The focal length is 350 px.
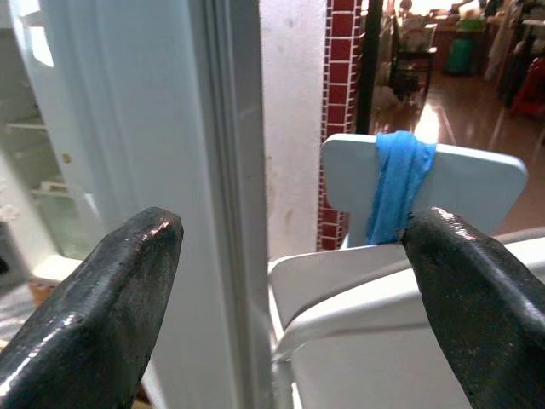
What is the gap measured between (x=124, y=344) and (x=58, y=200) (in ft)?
3.38

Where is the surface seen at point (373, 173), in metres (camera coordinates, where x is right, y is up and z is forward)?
(0.218, 0.059, 0.739)

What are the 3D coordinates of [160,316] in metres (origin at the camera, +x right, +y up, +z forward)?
(-0.027, -0.028, 0.084)

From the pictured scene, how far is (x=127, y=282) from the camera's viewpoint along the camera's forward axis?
0.214 ft

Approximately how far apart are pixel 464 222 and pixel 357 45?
84.7 cm

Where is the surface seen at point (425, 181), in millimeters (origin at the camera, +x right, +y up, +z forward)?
(307, 40, 687)

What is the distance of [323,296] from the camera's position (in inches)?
10.14

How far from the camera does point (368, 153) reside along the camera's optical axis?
28.48 inches

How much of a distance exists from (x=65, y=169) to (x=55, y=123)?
78mm

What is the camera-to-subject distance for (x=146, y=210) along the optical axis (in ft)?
0.30

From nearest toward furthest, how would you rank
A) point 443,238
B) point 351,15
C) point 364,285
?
point 443,238 → point 364,285 → point 351,15

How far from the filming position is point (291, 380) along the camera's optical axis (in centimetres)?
39.8

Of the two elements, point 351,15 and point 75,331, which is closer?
point 75,331

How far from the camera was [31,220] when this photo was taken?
95.7cm

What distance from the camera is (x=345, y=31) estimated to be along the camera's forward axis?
815 millimetres

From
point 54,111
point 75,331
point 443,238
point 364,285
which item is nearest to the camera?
point 75,331

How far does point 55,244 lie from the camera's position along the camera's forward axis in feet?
3.39

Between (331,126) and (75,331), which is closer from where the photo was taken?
(75,331)

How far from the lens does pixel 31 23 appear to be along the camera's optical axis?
1.478 feet

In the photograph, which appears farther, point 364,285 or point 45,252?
point 45,252

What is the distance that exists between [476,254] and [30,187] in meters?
1.13

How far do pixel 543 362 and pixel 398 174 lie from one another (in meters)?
0.67

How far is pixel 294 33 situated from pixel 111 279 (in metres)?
0.92
